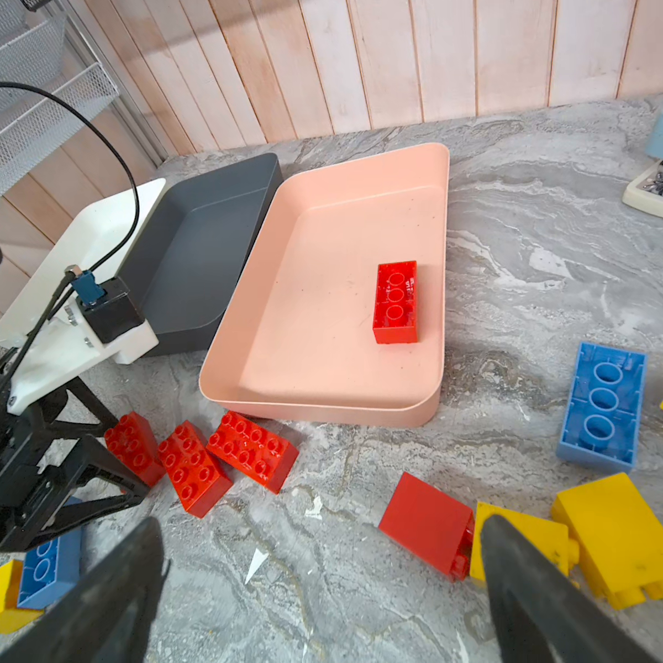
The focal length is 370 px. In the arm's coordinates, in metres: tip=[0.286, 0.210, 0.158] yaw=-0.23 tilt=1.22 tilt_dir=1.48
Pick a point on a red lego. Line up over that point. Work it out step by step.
Red lego: at (429, 521)
Spot straight below the gripper: (416, 606)
Error right in the picture: about 0.018 m
Error up in the picture: about 0.029 m
Picture right, in the arm's axes = (cos(yaw), sin(yaw)) = (cos(-0.23), sin(-0.23)) = (0.974, -0.228)
Picture up, in the arm's axes = (-sin(yaw), cos(yaw)) = (0.228, 0.974)
Move = error right * picture right + error up * picture up = 0.018 * (0.974, -0.228) + 0.029 * (0.228, 0.974) = (0.024, 0.024) m
Goal = tip + move = (0.286, 0.210) + (0.024, 0.024) = (0.310, 0.234) m
Distance to move = sqrt(0.024^2 + 0.024^2) = 0.034 m
Already lined up (within 0.02 m)? 0.034 >= 0.02, so no
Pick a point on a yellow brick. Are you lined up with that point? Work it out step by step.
Yellow brick: at (631, 558)
Spot straight below the gripper: (416, 606)
Error right in the picture: about 0.098 m
Error up in the picture: about 0.008 m
Picture right, in the arm's axes = (cos(yaw), sin(yaw)) = (cos(-0.23), sin(-0.23)) = (0.974, -0.228)
Picture up, in the arm's axes = (-sin(yaw), cos(yaw)) = (0.228, 0.974)
Move = error right * picture right + error up * picture up = 0.098 * (0.974, -0.228) + 0.008 * (0.228, 0.974) = (0.097, -0.015) m
Goal = tip + move = (0.286, 0.210) + (0.097, -0.015) = (0.383, 0.195) m
Distance to move = sqrt(0.097^2 + (-0.015)^2) = 0.098 m
Lined up (within 0.02 m)? 0.098 >= 0.02, so no
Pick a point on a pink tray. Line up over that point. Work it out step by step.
Pink tray: at (296, 362)
Spot straight below the gripper: (416, 606)
Error right in the picture: about -0.071 m
Error up in the picture: about 0.162 m
Picture right, in the arm's axes = (cos(yaw), sin(yaw)) = (cos(-0.23), sin(-0.23)) = (0.974, -0.228)
Picture up, in the arm's axes = (-sin(yaw), cos(yaw)) = (0.228, 0.974)
Move = error right * picture right + error up * picture up = -0.071 * (0.974, -0.228) + 0.162 * (0.228, 0.974) = (-0.032, 0.174) m
Goal = tip + move = (0.286, 0.210) + (-0.032, 0.174) = (0.254, 0.384) m
Distance to move = sqrt((-0.032)^2 + 0.174^2) = 0.177 m
Already lined up (within 0.02 m)? 0.177 >= 0.02, so no
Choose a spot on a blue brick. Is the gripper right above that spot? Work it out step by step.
Blue brick: at (602, 417)
Spot straight below the gripper: (416, 606)
Error right in the picture: about 0.116 m
Error up in the picture: about 0.069 m
Picture right, in the arm's axes = (cos(yaw), sin(yaw)) = (cos(-0.23), sin(-0.23)) = (0.974, -0.228)
Picture up, in the arm's axes = (-sin(yaw), cos(yaw)) = (0.228, 0.974)
Move = error right * picture right + error up * picture up = 0.116 * (0.974, -0.228) + 0.069 * (0.228, 0.974) = (0.129, 0.041) m
Goal = tip + move = (0.286, 0.210) + (0.129, 0.041) = (0.415, 0.251) m
Distance to move = sqrt(0.129^2 + 0.041^2) = 0.135 m
Lined up (within 0.02 m)? 0.135 >= 0.02, so no
